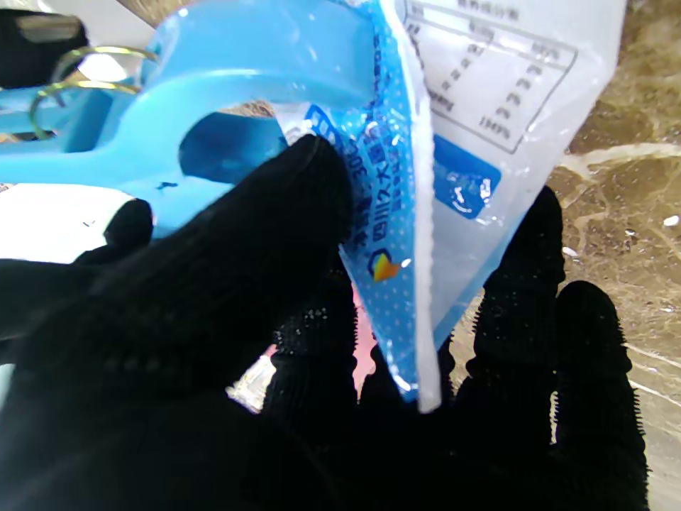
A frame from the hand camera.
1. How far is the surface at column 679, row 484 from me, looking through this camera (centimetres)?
27.6cm, roughly.
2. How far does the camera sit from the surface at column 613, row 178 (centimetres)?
About 11.6cm from the camera.
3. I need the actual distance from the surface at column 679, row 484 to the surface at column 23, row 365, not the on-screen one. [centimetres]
About 41.8cm apart.
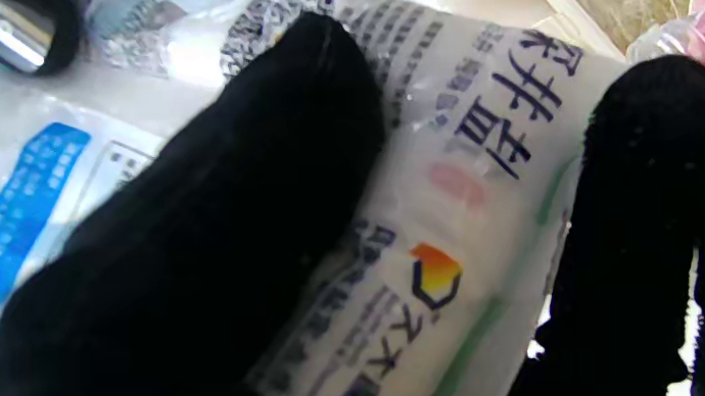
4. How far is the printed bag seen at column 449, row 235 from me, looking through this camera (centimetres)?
7.7cm, roughly.
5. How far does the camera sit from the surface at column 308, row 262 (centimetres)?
About 7.4cm from the camera.
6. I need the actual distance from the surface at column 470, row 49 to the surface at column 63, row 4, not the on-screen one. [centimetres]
About 9.5cm apart.
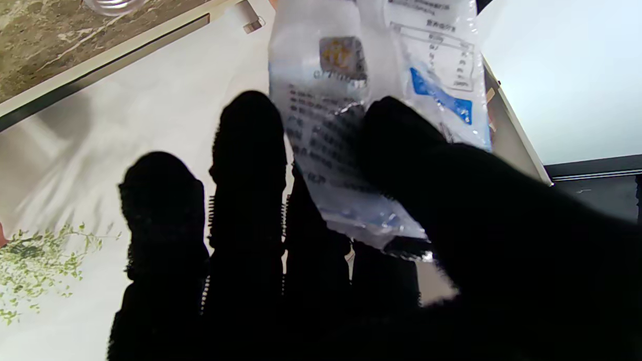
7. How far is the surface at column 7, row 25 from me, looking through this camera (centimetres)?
28.1cm, roughly.
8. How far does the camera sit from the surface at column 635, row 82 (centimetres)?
About 84.7cm from the camera.
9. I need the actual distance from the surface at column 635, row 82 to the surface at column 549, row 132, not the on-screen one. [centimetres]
About 27.2cm apart.
